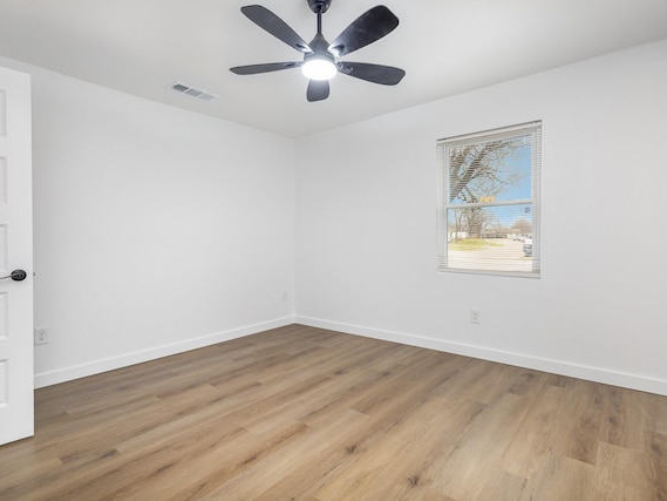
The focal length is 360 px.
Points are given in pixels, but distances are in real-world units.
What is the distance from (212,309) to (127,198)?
143 centimetres

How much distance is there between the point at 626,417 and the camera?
2304 mm

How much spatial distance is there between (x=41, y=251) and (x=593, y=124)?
4489mm

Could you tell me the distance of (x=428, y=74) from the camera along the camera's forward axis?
304cm

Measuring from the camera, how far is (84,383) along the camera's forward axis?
9.91 feet

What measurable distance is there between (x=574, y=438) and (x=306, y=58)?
2704 mm

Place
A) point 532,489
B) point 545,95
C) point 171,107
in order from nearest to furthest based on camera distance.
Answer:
point 532,489 → point 545,95 → point 171,107

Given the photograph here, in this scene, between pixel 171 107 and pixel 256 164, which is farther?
pixel 256 164

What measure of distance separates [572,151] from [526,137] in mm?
413

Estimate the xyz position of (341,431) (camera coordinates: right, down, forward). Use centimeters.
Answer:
(5, 110, 221)

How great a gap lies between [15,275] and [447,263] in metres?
3.39

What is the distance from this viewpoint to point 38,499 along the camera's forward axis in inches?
65.1

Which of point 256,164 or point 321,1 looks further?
point 256,164

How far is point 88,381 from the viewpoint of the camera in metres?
3.05

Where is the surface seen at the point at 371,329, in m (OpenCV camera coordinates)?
(0.44, 0.92, 4.28)

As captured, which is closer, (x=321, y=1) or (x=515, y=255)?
(x=321, y=1)

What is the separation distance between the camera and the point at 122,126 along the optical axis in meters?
3.40

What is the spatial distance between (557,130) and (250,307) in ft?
12.0

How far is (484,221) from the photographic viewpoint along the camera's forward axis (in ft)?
11.4

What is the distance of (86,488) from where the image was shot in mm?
1715

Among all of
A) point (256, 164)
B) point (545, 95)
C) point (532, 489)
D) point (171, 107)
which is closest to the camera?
point (532, 489)

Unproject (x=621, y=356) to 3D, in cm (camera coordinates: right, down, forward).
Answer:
(221, 81, 275)

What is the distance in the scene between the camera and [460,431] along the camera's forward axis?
2185 millimetres
